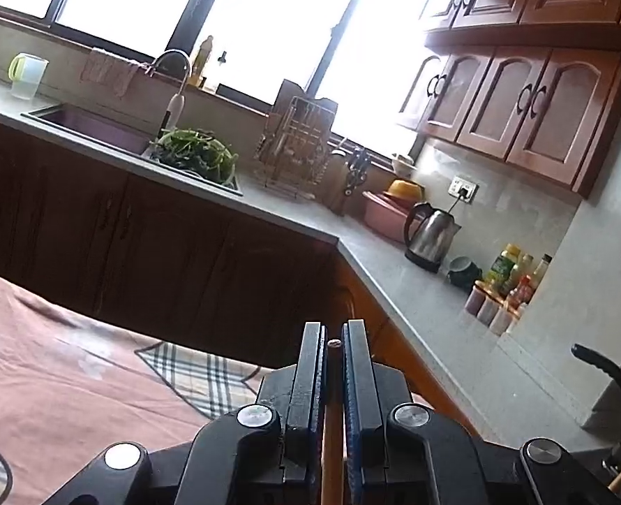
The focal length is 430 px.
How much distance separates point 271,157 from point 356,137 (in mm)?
608

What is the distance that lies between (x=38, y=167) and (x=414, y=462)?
1399 mm

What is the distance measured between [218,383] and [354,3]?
1.919m

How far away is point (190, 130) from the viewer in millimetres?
1553

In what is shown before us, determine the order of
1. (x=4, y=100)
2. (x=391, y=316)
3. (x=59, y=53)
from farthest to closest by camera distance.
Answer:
(x=59, y=53) → (x=4, y=100) → (x=391, y=316)

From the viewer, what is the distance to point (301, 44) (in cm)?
189.7

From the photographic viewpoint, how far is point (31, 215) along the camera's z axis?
1179mm

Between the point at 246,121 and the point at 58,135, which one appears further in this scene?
the point at 246,121

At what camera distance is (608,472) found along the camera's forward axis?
587mm

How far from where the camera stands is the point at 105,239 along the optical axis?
1.278 m

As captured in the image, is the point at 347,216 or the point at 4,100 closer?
the point at 4,100

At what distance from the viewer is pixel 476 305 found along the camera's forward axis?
1256 mm

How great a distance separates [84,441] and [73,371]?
11.0 centimetres

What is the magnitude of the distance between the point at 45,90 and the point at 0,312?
146.0 centimetres

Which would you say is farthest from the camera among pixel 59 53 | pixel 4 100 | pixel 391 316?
pixel 59 53

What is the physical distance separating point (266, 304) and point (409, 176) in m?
1.154

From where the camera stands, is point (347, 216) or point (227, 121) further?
point (347, 216)

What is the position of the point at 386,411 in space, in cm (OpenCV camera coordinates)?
(1.6, 3.3, 8.5)

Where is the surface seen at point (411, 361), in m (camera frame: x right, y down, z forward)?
(0.224, 0.247, 0.930)

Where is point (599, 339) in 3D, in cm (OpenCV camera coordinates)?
(65.4, 21.0, 80.9)

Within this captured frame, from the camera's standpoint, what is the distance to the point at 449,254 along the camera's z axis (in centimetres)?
170.4

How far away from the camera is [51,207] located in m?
1.190

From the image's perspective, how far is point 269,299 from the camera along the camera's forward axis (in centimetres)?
149.2
